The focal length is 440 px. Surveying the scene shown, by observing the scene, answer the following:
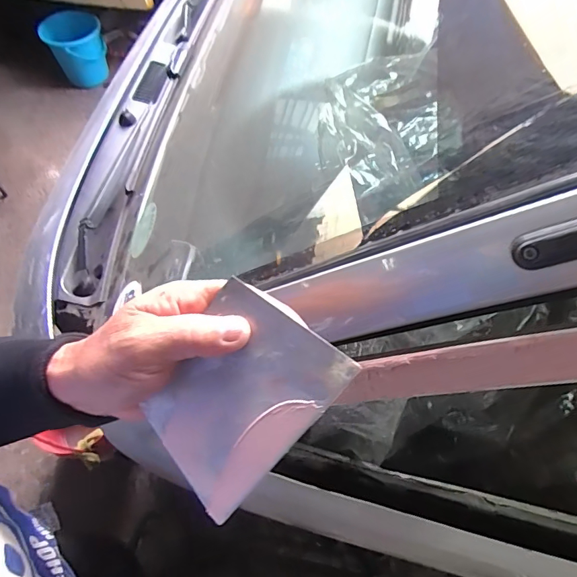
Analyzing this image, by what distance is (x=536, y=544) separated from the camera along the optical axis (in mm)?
483

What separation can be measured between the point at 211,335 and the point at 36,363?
0.398ft

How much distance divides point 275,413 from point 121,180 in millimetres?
576

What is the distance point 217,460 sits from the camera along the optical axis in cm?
24.7

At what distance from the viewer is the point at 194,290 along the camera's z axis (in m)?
0.253

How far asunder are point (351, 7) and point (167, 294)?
46.54 inches

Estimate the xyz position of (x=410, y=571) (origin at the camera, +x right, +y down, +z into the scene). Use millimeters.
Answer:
(456, 1057, 1631)

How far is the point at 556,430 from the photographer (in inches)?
26.18

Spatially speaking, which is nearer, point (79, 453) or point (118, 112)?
point (118, 112)

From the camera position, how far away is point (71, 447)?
54.84 inches

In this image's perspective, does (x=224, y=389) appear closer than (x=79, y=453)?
Yes

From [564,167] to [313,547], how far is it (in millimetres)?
1595

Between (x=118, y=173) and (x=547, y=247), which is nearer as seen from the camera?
(x=547, y=247)

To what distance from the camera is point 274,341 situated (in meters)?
0.239

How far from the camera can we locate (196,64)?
804 mm

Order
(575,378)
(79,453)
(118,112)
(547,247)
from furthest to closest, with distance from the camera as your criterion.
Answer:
(79,453) > (118,112) > (575,378) > (547,247)

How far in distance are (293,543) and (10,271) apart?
1.815 meters

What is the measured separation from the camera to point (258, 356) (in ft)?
0.794

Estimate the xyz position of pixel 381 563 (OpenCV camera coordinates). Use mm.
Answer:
(336, 993, 1578)

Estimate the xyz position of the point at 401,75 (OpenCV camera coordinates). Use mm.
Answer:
(166, -312, 641)

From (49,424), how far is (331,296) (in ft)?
0.753

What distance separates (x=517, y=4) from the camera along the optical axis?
1758 mm

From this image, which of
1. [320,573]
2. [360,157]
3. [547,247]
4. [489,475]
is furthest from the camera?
[320,573]
